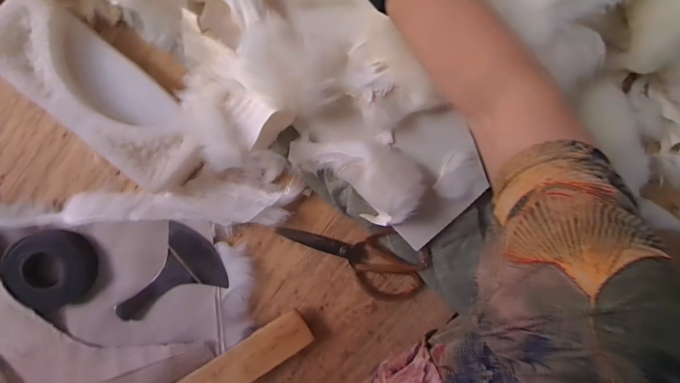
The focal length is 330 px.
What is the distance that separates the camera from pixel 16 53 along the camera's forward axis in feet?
1.13

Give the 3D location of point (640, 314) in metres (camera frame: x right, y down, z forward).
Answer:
(0.133, 0.055, 0.148)

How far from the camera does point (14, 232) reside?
1.257 ft

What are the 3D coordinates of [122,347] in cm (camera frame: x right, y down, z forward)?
(-26.2, 18.8, 40.1)

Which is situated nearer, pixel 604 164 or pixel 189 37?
pixel 604 164

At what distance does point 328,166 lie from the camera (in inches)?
16.47

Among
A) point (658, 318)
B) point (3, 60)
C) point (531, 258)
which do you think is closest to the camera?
point (658, 318)

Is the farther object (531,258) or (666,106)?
(666,106)

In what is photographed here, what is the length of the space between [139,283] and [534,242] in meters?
0.43

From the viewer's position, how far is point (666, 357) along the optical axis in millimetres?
135

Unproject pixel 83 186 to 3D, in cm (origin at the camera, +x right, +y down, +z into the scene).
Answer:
(-31.5, -0.6, 40.8)

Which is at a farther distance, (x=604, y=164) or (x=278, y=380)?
(x=278, y=380)

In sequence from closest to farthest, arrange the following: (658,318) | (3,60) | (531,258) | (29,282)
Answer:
(658,318) → (531,258) → (3,60) → (29,282)

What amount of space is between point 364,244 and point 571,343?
0.931 feet

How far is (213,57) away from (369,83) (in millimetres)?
178

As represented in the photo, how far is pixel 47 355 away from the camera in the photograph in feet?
1.28

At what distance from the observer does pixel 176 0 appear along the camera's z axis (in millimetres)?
342

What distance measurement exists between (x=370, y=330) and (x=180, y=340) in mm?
245

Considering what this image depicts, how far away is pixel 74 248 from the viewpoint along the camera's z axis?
15.49 inches

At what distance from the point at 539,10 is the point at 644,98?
0.726 feet

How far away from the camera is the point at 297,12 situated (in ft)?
1.23

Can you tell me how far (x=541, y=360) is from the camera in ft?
0.61

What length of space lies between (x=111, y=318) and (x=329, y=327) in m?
0.27
